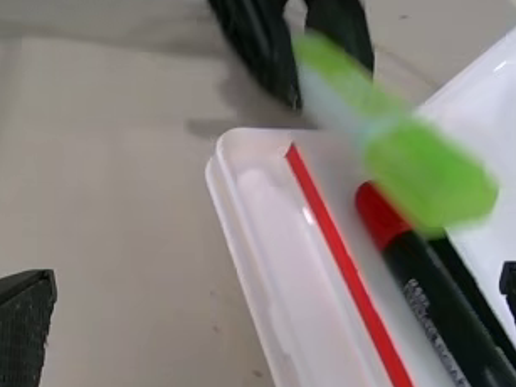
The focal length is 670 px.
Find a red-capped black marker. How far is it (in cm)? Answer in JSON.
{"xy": [481, 371], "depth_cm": 24.2}
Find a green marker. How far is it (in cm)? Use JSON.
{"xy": [429, 177], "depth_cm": 24.1}
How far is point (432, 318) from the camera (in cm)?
25.8
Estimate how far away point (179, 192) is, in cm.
29.4
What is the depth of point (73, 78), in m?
0.33
